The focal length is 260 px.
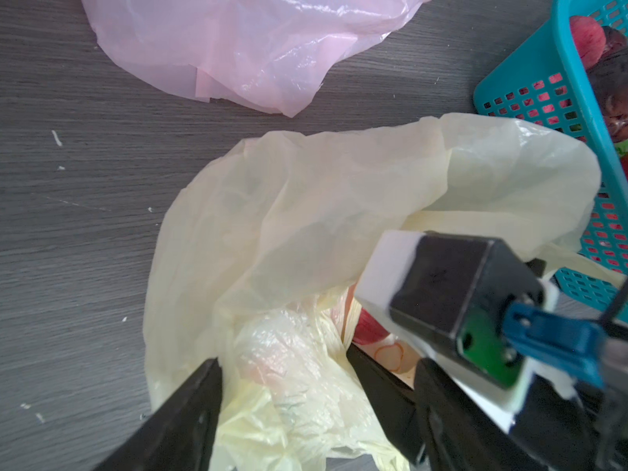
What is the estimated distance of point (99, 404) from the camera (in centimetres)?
17.7

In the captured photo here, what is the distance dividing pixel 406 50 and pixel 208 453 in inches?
12.64

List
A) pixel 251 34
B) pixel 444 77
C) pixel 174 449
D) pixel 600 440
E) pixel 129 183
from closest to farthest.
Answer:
pixel 174 449 < pixel 600 440 < pixel 251 34 < pixel 129 183 < pixel 444 77

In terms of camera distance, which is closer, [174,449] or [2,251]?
[174,449]

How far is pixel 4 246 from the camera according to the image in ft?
0.519

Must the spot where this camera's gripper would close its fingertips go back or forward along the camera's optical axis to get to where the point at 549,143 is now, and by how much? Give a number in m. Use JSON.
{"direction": "forward", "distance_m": 0.031}

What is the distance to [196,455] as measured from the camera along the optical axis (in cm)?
7.9

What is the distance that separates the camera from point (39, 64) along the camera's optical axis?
16.2 centimetres

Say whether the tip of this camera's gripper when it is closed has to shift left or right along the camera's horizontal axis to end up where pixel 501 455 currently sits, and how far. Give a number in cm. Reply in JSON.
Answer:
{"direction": "right", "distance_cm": 4.1}

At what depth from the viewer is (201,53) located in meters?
0.161

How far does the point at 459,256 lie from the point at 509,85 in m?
0.264

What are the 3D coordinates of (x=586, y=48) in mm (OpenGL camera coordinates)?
(272, 175, -260)

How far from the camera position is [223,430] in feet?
0.368

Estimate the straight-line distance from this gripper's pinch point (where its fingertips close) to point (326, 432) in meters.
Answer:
0.072

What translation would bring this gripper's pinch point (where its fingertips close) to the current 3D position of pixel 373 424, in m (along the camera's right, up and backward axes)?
(0.035, -0.055, -0.059)

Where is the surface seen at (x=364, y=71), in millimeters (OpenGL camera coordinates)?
(47, 143, -243)

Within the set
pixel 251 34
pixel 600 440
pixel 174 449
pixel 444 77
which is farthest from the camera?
pixel 444 77

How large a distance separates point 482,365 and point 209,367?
81 mm

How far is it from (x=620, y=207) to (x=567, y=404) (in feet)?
0.650

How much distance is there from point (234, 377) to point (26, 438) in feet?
0.582

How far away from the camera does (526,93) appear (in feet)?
0.781

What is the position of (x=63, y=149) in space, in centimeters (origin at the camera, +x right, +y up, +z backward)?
(-16.2, 5.2, -16.7)

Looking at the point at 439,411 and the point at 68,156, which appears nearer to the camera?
the point at 439,411

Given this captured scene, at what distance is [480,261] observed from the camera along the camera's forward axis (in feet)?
0.226

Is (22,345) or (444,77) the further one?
(444,77)

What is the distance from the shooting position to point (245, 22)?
14.5cm

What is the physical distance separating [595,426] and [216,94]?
261 mm
